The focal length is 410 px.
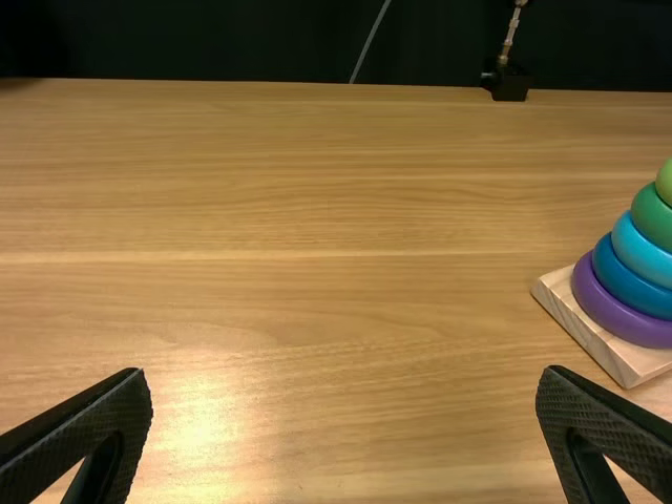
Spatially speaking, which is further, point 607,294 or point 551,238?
point 551,238

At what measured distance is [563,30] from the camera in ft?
1.838

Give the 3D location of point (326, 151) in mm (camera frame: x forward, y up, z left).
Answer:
(433, 103, 14)

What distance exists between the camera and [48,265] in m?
0.291

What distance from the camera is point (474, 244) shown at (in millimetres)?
331

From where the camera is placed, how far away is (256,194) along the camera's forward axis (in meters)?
0.369

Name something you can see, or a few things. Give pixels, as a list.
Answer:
- purple ring (620, 316)

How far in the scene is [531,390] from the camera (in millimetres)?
236

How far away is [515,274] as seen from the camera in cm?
30.7

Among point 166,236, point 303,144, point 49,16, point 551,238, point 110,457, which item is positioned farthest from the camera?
point 49,16

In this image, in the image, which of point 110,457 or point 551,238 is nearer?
point 110,457

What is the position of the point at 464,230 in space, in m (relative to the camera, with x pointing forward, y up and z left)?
(0.344, 0.016, -0.104)

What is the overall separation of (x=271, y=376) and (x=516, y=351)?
5.94 inches

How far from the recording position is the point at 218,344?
249 mm

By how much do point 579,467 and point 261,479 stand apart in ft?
0.540

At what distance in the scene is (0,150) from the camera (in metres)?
0.405

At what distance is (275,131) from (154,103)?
0.168 meters

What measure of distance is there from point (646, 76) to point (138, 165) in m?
0.712
